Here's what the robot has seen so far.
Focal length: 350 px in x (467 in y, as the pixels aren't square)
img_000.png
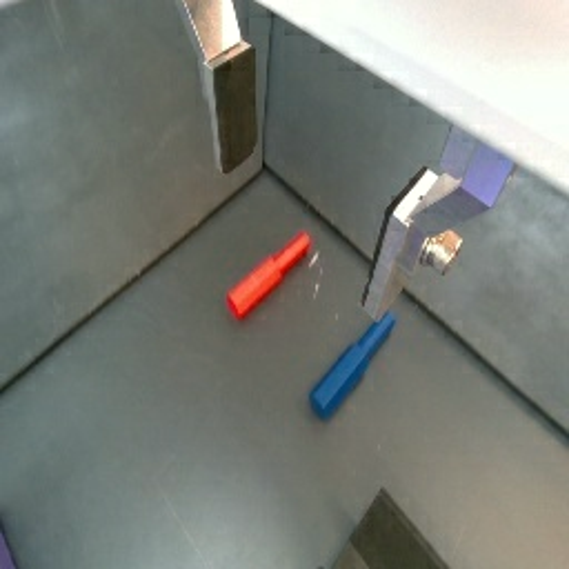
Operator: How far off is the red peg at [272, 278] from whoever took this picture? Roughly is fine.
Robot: I'd say 348 mm.
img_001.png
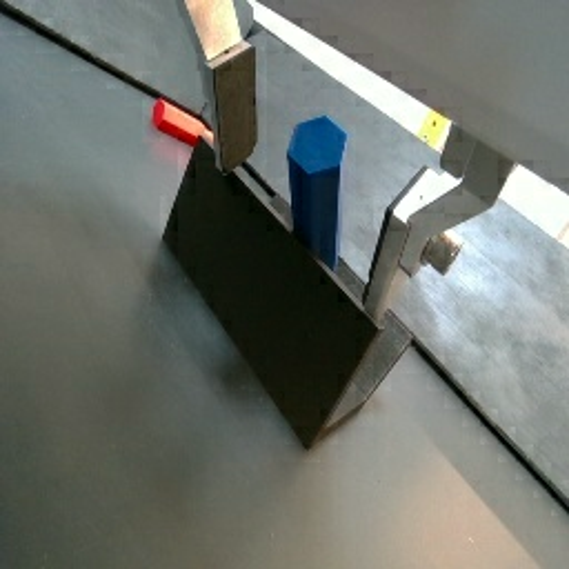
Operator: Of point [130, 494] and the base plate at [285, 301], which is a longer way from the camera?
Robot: I think the base plate at [285, 301].
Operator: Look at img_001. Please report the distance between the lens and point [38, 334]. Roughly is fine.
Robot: 105 mm or so.
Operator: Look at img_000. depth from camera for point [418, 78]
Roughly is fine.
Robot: Its depth is about 70 mm.
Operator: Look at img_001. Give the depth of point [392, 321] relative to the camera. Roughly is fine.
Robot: I'd estimate 204 mm.
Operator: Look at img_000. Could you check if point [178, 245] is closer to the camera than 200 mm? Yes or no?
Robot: no
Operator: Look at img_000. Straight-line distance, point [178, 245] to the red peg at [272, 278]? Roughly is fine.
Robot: ~116 mm
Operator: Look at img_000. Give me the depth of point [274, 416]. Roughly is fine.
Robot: The depth is 299 mm.
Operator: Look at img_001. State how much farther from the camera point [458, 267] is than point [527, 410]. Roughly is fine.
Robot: Around 68 mm deeper.
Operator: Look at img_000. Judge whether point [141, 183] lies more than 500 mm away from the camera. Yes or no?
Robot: no
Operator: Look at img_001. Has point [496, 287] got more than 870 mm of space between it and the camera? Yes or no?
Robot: no
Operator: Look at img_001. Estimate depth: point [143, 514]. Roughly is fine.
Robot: 87 mm.
